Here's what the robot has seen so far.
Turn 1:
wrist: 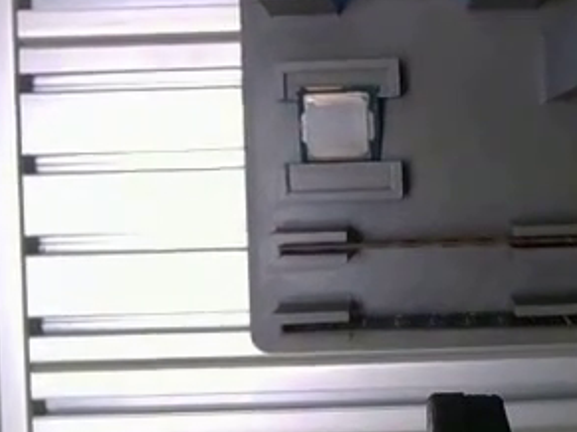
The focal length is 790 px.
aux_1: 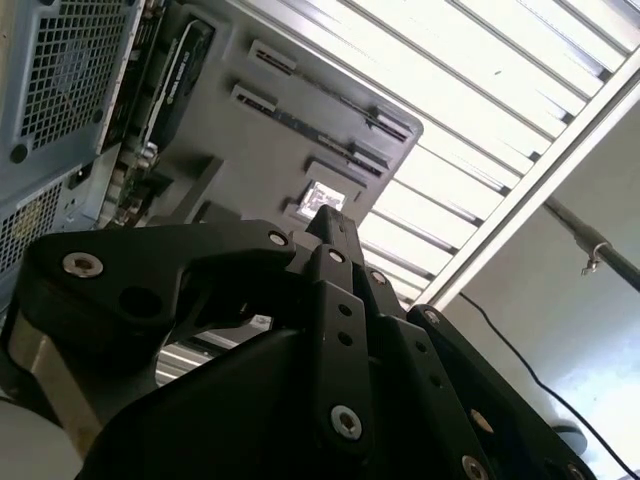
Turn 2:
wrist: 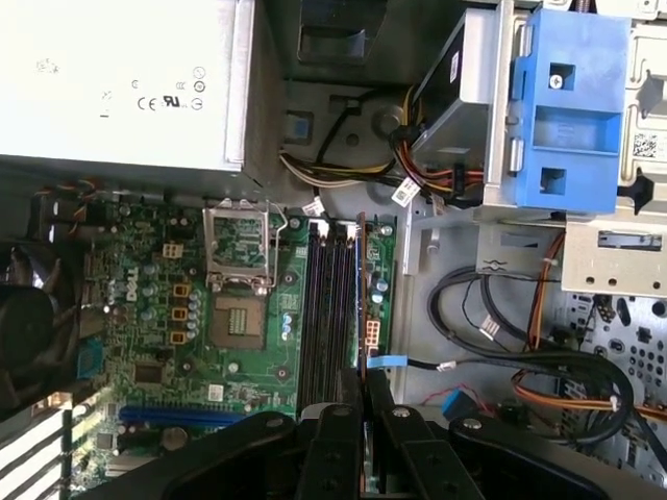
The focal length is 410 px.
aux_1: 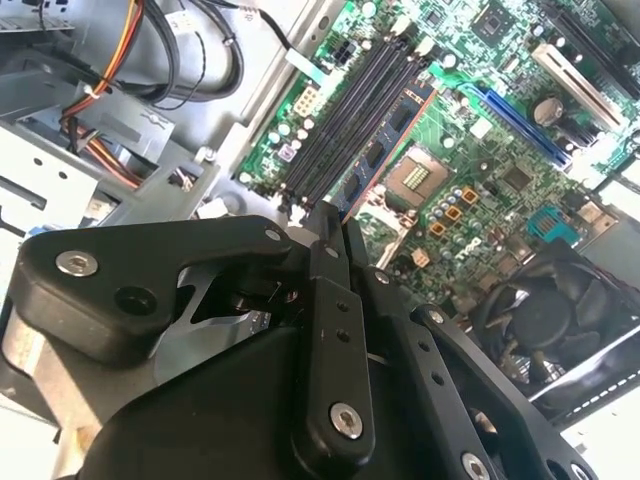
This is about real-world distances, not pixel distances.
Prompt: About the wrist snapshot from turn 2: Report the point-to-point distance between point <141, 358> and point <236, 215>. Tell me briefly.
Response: Estimated: 5.5 in.

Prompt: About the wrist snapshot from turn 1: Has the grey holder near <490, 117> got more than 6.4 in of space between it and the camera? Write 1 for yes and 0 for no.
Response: 1

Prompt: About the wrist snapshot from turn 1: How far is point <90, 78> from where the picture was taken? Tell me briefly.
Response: Roughly 15.5 in.

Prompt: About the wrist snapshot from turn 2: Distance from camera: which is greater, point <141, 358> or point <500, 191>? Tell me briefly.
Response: point <141, 358>

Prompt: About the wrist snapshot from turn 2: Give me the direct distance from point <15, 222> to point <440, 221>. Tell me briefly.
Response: approx 9.8 in

